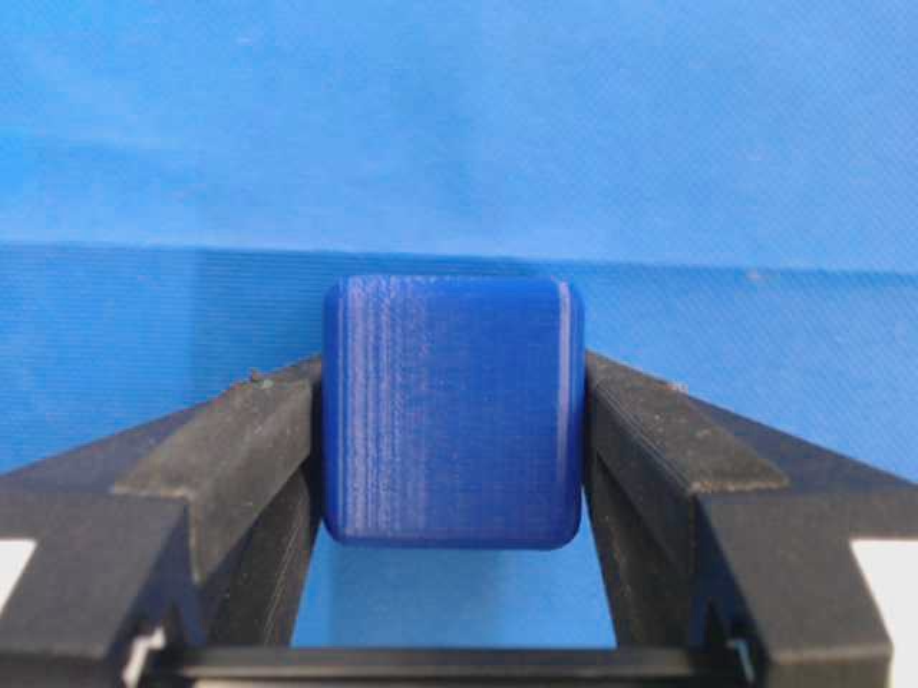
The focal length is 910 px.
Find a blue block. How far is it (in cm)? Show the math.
Pixel: (455, 410)
Endpoints: (453, 275), (453, 548)
Apparent size = 548 - 275 = 273 px
True size ≈ 3.9 cm
Distance from the camera = focal length × true size / apparent size = 910 × 3.9 / 273 = 13.0 cm
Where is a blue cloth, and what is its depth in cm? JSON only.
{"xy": [459, 129], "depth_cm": 16.7}
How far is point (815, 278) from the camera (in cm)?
16.9
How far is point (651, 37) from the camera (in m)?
0.165
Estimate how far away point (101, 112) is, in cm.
16.7
